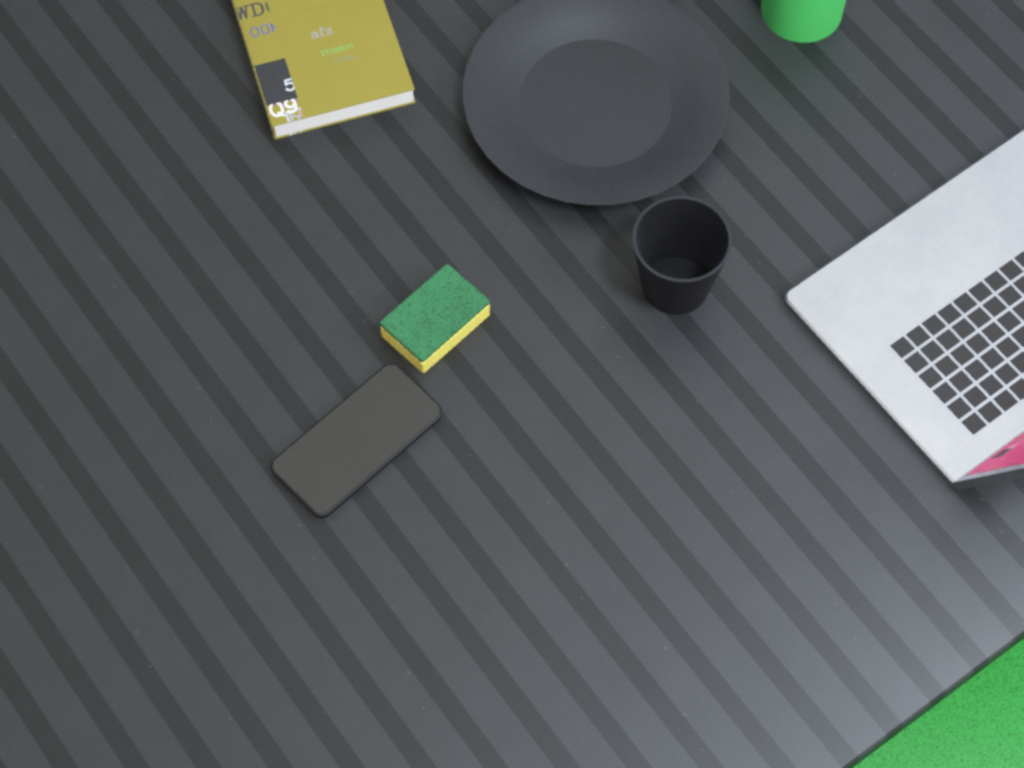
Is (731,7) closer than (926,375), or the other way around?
(926,375)

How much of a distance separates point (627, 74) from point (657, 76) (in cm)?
2.9

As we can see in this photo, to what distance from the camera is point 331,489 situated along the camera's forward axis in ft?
5.843

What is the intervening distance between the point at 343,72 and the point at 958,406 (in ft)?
2.166

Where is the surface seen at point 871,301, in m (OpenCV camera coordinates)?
(0.328, -0.075, 1.859)

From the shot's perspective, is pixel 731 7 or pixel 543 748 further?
pixel 731 7

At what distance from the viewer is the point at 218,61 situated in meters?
1.991

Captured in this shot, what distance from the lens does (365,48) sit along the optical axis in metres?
1.970

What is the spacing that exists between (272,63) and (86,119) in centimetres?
18.7

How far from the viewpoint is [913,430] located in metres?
1.802

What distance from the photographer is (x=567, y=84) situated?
197.4cm

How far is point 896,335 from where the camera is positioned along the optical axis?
6.048 feet

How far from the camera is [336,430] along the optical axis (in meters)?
1.806

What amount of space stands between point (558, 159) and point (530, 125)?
0.047 m

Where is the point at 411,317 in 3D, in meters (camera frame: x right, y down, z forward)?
(-0.091, -0.060, 1.835)

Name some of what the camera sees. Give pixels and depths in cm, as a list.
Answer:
- phone (356, 440): 180.2 cm
- sponge (435, 318): 183.4 cm

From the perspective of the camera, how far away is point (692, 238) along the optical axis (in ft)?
6.108
